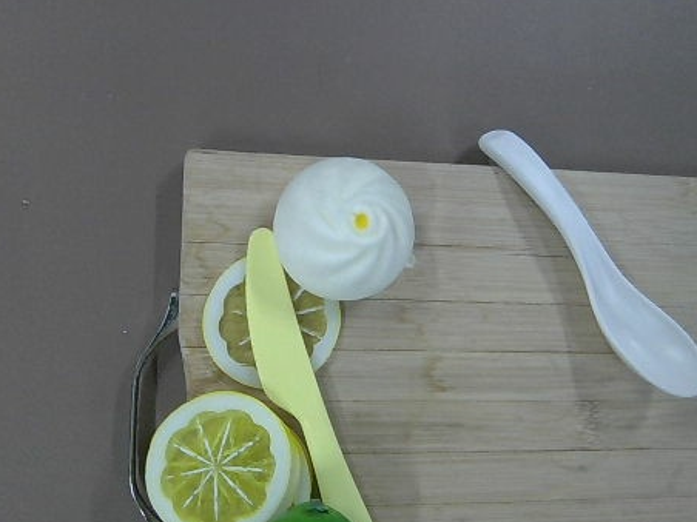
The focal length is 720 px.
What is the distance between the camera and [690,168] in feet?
1.178

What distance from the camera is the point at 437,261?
31.3cm

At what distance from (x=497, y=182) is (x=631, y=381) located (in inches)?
4.26

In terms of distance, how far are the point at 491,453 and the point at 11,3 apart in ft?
0.921

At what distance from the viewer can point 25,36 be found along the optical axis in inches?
11.79

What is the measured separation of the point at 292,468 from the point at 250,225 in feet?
0.325

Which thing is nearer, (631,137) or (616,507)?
(616,507)

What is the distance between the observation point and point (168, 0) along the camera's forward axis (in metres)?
0.313

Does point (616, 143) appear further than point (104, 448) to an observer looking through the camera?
Yes

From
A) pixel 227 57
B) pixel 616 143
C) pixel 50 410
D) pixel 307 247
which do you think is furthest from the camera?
pixel 616 143

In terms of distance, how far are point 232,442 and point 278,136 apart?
0.438 ft

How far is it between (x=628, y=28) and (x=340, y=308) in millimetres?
204

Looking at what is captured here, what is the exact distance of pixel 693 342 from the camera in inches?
12.47

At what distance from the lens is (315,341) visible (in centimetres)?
29.5

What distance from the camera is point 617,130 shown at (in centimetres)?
35.2

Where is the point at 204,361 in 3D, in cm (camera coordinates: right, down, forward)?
(-5.8, 4.0, 28.9)

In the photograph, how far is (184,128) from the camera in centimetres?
31.0

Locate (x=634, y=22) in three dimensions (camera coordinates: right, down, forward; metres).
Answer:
(0.142, -0.119, 0.358)

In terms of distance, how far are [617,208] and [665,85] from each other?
7.7 cm

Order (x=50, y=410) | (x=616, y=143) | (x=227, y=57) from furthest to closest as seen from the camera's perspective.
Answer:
(x=616, y=143) → (x=227, y=57) → (x=50, y=410)

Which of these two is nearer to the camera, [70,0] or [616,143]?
[70,0]

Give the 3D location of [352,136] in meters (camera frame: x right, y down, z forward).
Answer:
(0.002, -0.057, 0.325)

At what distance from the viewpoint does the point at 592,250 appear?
316 mm
